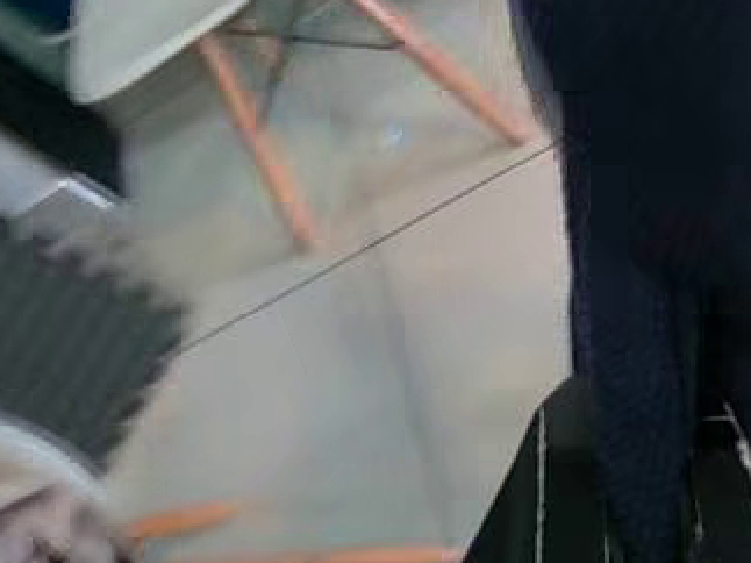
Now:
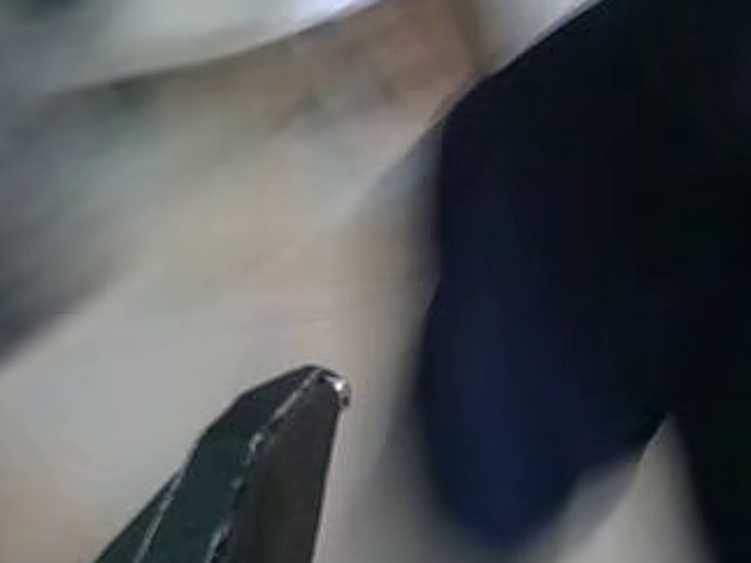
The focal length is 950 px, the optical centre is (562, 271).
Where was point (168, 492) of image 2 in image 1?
on the gripper
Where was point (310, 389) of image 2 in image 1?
on the gripper
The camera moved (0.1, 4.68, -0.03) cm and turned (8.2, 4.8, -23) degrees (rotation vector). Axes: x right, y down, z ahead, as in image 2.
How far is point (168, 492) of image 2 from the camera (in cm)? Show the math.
In image 1: it moves with the camera, so can't triangulate
Depth ≈ 8.0 cm
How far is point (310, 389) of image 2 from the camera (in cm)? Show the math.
In image 1: it moves with the camera, so can't triangulate
Depth ≈ 9.9 cm
